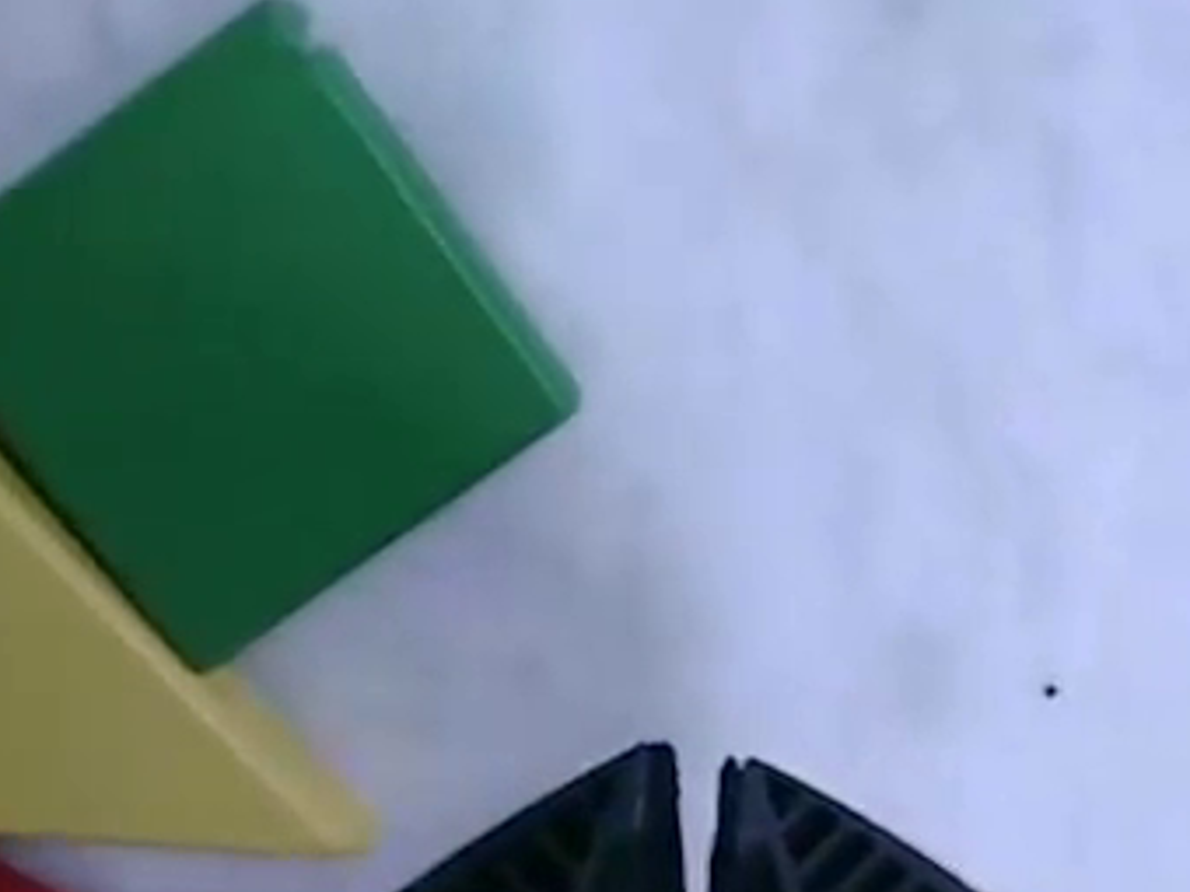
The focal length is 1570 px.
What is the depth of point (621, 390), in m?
0.125
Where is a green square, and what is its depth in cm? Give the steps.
Pixel: (232, 372)
Edge pixels: (78, 138), (382, 544)
Size in pixels = √((382 − 78)² + (544 − 138)²) = 507 px
Real size ≈ 3.5 cm
Depth = focal length × real size / size in pixels = 1570 × 3.5 / 507 = 10.8 cm
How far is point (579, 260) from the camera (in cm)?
12.2
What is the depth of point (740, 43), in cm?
11.9
